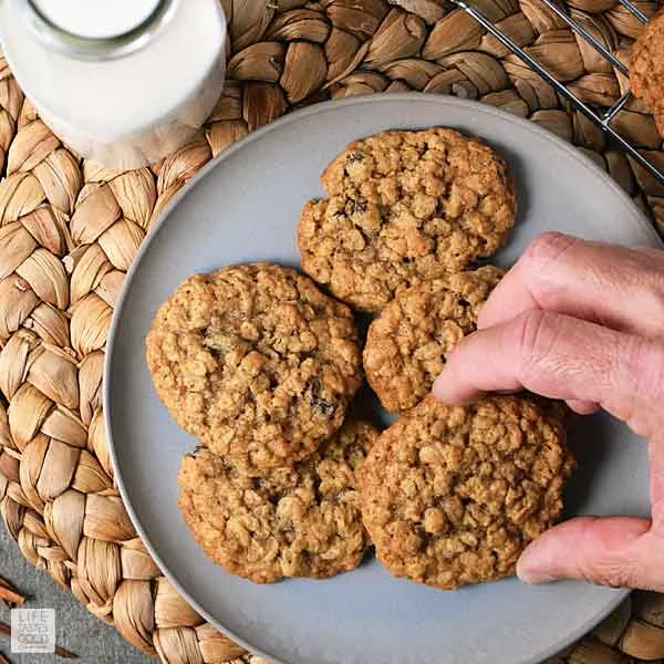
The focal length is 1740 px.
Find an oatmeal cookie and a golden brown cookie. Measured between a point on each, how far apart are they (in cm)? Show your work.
Oatmeal cookie: at (463, 489), depth ≈ 54.7 cm
Golden brown cookie: at (404, 213), depth ≈ 56.5 cm
Gap in the image plane ≈ 9.0 cm
Depth gap = 56.5 - 54.7 = 1.8 cm
Straight-line distance = √(gap in the image plane² + depth gap²) = √(9.0² + 1.8²) = 9.2 cm
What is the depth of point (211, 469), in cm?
56.2
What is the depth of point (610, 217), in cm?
57.5
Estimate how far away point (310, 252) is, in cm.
56.9
